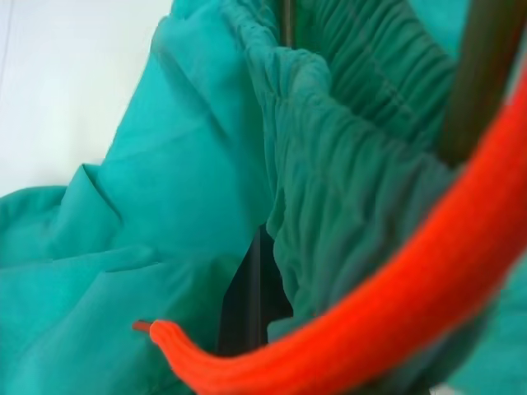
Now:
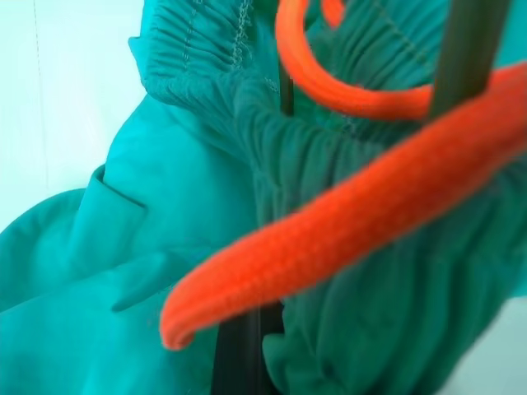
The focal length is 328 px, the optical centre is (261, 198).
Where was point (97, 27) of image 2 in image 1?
[58, 37]
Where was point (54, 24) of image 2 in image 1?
[17, 29]
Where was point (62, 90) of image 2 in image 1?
[14, 85]
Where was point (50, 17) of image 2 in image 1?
[14, 23]
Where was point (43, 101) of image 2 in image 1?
out of view
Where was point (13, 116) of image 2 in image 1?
out of view
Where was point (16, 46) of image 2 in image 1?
out of view
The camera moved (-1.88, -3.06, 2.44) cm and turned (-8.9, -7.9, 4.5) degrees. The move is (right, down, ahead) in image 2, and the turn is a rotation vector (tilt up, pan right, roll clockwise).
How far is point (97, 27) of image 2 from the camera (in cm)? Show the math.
Match in image 1: (58, 37)
Lens distortion: small
Without the rotation = (58, 37) rotated by (8.9, 7.9, -4.5) degrees = (88, 0)
Shift in y = 0 − 27 = -27 px
Pixels from centre = 0 − 198 = -198 px
Depth = (focal length × move down − pixels from centre × move ahead) / shift = (328 × (-3.06) − (-198) × 2.44) / (-27) = (-1003.68 − (-483.12)) / (-27) = -520.56 / (-27) = 19.3 cm
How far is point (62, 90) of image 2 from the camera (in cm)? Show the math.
Match in image 1: (14, 85)
Lens distortion: small
Without the rotation = (14, 85) rotated by (8.9, 7.9, -4.5) degrees = (57, 56)
Shift in y = 56 − 90 = -34 px
Pixels from centre = 56 − 198 = -142 px
Depth = (focal length × move down − pixels from centre × move ahead) / shift = (328 × (-3.06) − (-142) × 2.44) / (-34) = (-1003.68 − (-346.48)) / (-34) = -657.2 / (-34) = 19.3 cm
